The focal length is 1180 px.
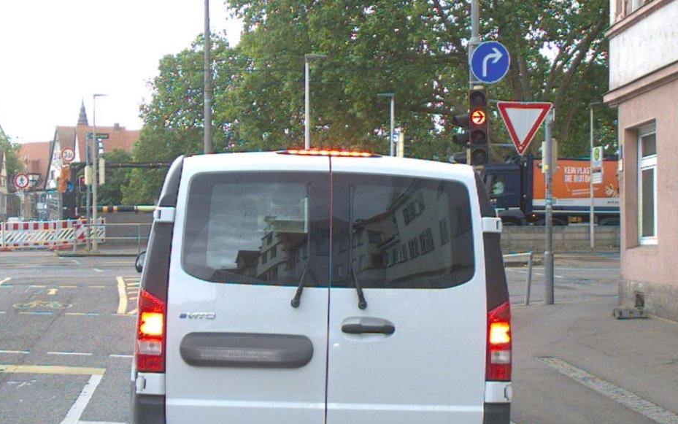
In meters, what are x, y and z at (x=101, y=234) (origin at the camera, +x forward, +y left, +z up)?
(46.95, 9.59, -0.88)

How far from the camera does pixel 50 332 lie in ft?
49.4

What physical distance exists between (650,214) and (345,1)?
2383 cm

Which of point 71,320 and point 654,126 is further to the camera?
point 654,126

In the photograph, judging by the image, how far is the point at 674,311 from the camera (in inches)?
674

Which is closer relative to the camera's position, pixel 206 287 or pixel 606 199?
pixel 206 287

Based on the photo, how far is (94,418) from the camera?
9.15 meters

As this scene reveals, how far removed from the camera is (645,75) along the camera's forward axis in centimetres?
1823

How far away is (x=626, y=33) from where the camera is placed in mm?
19374

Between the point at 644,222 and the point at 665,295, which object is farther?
the point at 644,222

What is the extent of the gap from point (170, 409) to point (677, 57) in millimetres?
13173

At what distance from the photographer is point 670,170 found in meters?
17.2

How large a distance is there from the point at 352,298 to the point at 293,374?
1.40 feet

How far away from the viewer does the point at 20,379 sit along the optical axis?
433 inches

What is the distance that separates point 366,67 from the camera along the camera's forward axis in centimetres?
4286

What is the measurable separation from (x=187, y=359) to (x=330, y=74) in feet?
124

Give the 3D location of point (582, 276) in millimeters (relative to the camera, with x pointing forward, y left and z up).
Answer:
(28226, -5737, -1445)

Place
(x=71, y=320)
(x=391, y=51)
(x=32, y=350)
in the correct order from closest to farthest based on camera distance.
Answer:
1. (x=32, y=350)
2. (x=71, y=320)
3. (x=391, y=51)

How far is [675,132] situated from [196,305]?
13045 mm

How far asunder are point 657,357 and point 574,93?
3811cm

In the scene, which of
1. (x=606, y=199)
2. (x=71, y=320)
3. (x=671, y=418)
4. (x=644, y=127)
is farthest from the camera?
(x=606, y=199)

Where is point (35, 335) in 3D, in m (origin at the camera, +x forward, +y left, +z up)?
(14.72, 3.85, -1.49)

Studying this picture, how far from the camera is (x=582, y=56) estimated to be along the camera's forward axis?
4720cm
